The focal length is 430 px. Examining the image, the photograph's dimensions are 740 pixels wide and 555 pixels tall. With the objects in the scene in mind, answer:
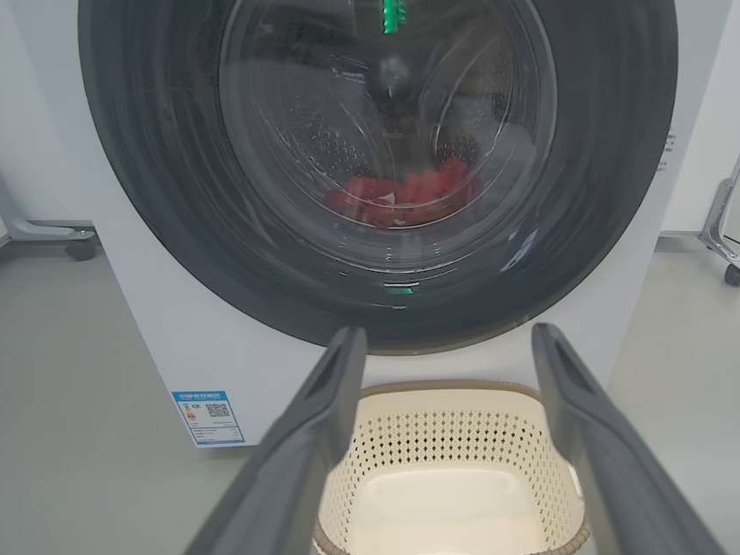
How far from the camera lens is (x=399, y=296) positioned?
447 millimetres

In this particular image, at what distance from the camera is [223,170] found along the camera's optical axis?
0.420m

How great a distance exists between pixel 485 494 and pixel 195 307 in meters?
0.419

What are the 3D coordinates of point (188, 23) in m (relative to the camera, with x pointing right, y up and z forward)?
(-0.141, 0.201, 0.359)

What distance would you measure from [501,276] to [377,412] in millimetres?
249

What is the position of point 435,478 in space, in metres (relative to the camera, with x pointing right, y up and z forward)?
(0.086, -0.266, 0.544)

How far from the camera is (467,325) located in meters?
0.435

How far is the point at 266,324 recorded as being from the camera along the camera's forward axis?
471 millimetres

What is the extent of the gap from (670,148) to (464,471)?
459 millimetres

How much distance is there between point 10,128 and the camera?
1039 mm

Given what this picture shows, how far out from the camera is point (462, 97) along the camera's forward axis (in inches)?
15.72

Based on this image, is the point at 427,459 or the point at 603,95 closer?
the point at 603,95

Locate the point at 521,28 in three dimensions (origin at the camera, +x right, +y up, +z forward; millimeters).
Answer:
(130, 216, 351)

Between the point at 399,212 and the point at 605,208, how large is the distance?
0.202m

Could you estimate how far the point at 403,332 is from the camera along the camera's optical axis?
45.5 centimetres

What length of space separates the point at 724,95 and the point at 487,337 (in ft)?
3.034

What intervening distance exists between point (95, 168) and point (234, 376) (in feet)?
0.882

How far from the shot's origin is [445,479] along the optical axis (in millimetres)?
541

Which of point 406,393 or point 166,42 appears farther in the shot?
point 406,393

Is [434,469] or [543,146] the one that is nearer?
[543,146]

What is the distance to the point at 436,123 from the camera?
0.413 meters
